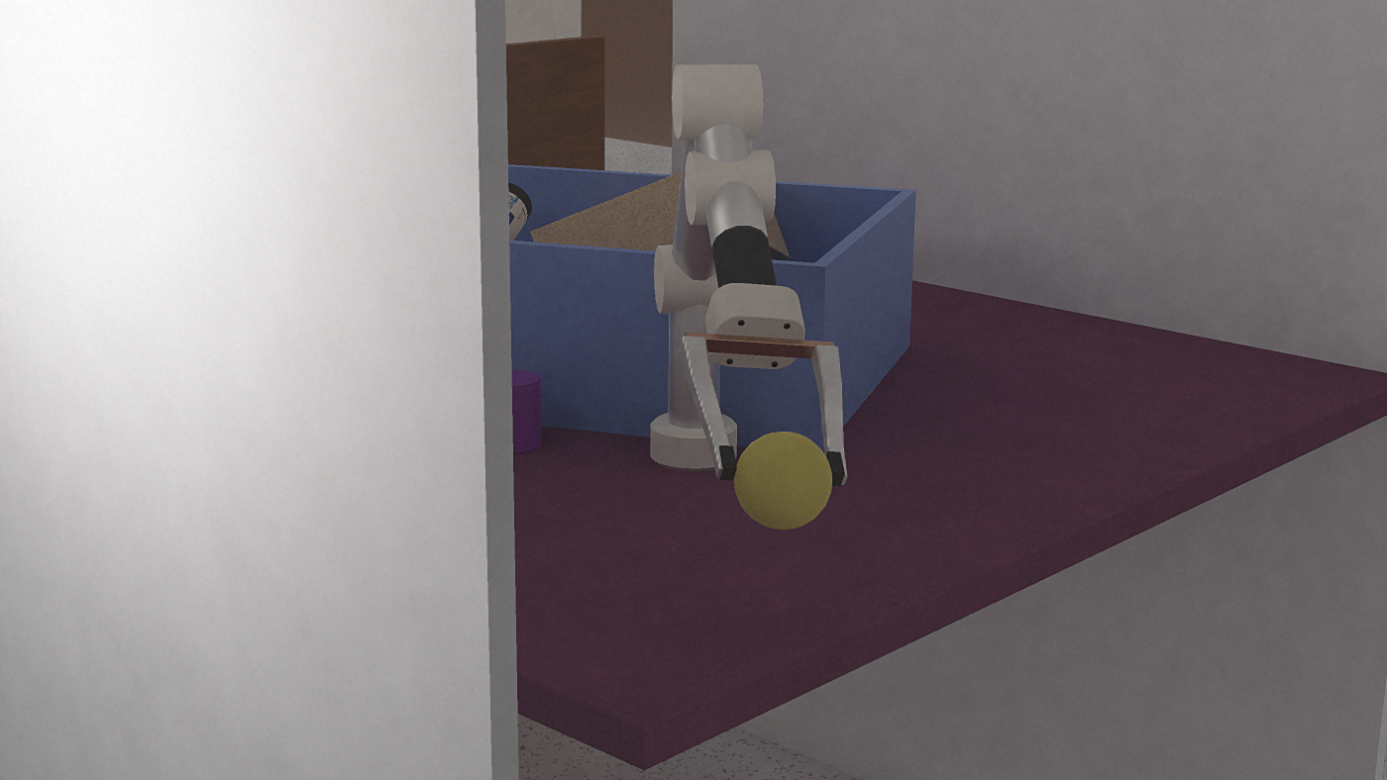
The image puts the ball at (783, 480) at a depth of 129 centimetres.
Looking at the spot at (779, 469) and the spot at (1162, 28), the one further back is the spot at (1162, 28).
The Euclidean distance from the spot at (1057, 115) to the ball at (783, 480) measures 105 centimetres.
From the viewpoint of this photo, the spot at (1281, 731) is 217 centimetres away.
